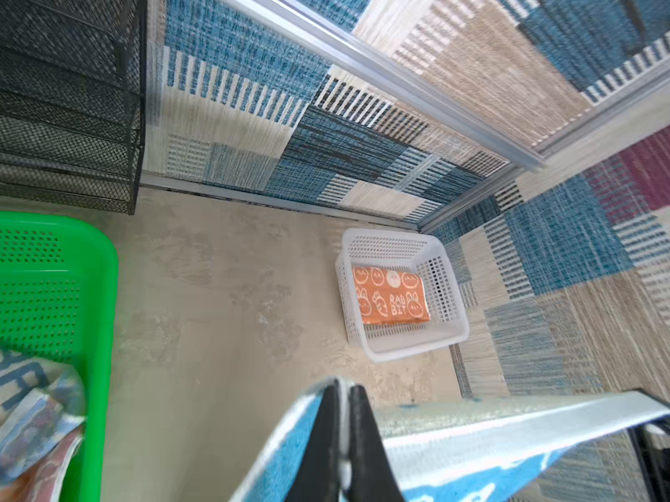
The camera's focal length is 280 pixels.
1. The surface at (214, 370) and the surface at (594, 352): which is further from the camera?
surface at (594, 352)
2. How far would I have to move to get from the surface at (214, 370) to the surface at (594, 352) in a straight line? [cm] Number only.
74.8
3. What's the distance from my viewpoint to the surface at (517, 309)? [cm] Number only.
69.9
